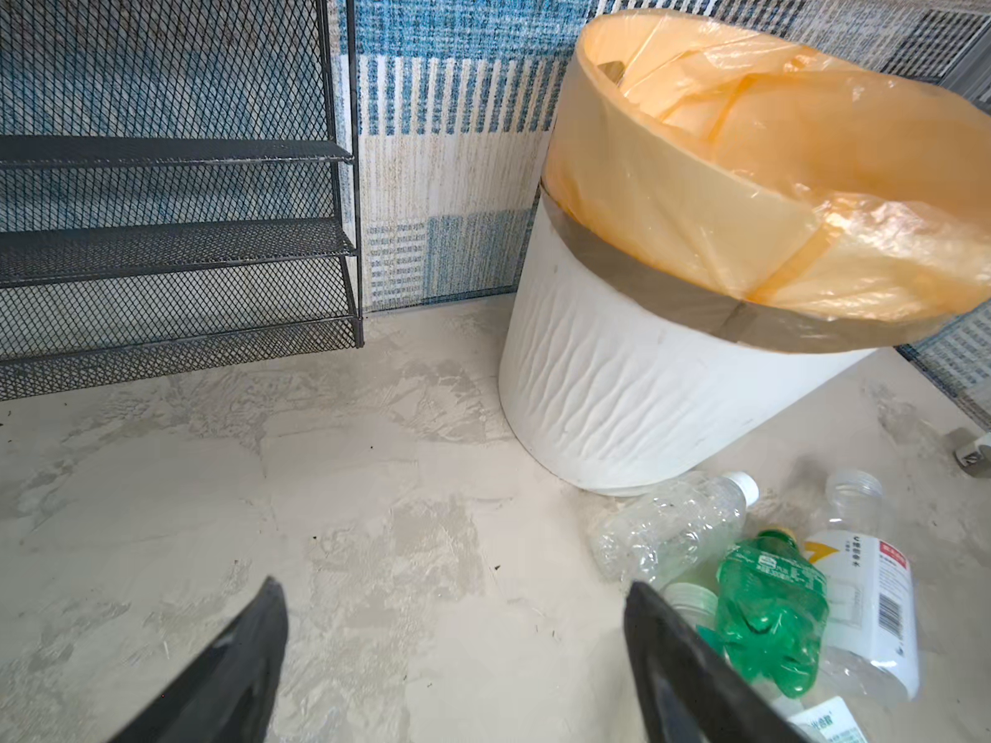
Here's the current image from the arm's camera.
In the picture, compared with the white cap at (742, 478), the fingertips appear lower.
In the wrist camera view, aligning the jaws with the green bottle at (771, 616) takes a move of 21.3 cm right and 17.9 cm down.
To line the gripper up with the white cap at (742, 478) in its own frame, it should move 27.2 cm right and 18.0 cm down.
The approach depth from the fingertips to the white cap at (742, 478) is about 23.9 cm.
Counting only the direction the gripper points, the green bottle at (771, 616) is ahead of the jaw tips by 11.4 cm.
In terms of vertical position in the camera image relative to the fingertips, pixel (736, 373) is further up.
